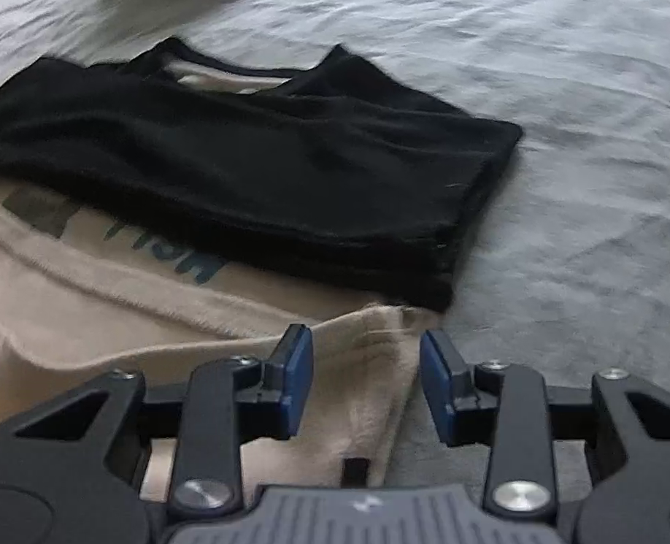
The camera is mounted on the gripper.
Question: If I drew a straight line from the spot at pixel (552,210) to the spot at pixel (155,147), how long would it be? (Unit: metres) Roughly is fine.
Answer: 0.22 metres.

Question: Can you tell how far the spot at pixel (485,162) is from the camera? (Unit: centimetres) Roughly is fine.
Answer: 25 centimetres.

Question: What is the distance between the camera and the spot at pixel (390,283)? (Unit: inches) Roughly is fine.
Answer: 8 inches.

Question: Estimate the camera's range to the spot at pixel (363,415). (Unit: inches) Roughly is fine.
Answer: 6 inches.

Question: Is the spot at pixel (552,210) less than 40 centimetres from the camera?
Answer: Yep.

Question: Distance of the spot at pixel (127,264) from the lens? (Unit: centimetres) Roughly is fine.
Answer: 25 centimetres.

